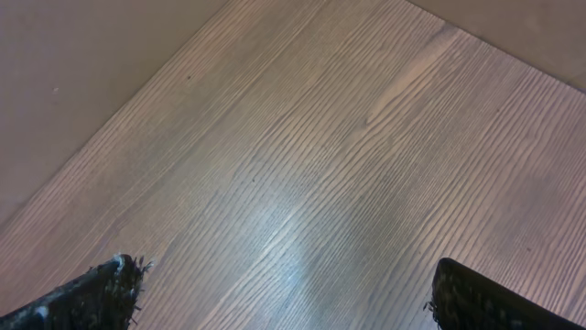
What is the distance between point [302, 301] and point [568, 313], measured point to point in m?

0.361 m

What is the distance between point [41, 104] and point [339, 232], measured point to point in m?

0.493 m

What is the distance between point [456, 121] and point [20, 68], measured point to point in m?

0.651 m

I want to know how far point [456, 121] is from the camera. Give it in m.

0.492 m

